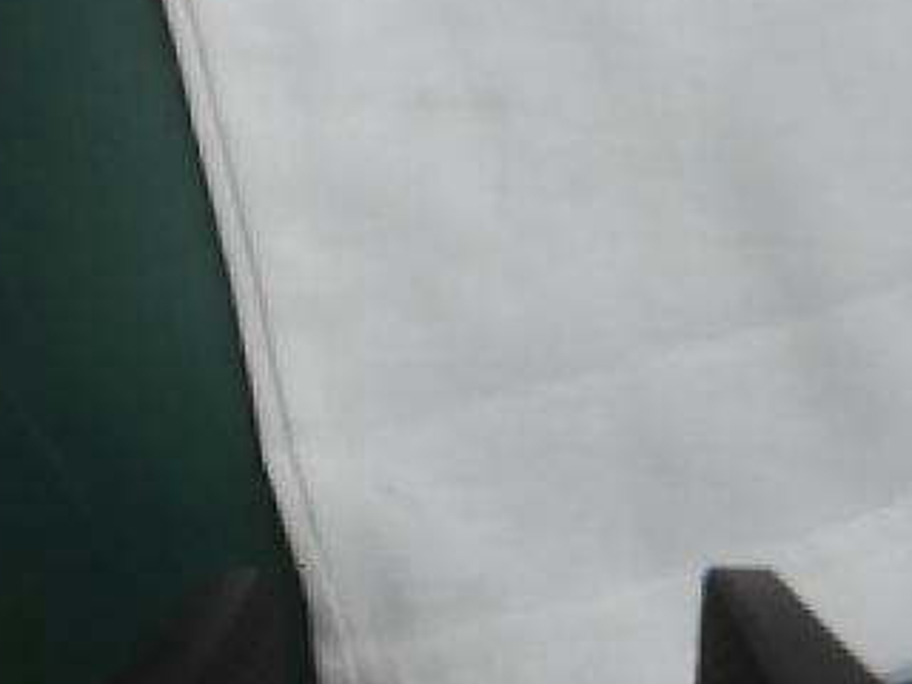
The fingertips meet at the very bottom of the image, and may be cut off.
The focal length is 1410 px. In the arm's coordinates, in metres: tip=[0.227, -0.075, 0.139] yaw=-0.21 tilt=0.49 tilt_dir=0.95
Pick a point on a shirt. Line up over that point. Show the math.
Shirt: at (731, 112)
Going straight down, the gripper lands at: (401, 585)
Offset right in the image ≈ 0.049 m
Offset up in the image ≈ 0.064 m
Image right, in the arm's axes = (cos(yaw), sin(yaw)) = (cos(-0.21), sin(-0.21)) = (0.978, -0.208)
Image up, in the arm's axes = (-sin(yaw), cos(yaw)) = (0.208, 0.978)
Move = offset right * image right + offset up * image up = 0.049 * (0.978, -0.208) + 0.064 * (0.208, 0.978) = (0.061, 0.052) m
New position = tip + move = (0.227, -0.075) + (0.061, 0.052) = (0.288, -0.023) m
Distance to move = sqrt(0.061^2 + 0.052^2) = 0.080 m
Lined up before moving (within 0.02 m)? 0.080 >= 0.02, so no
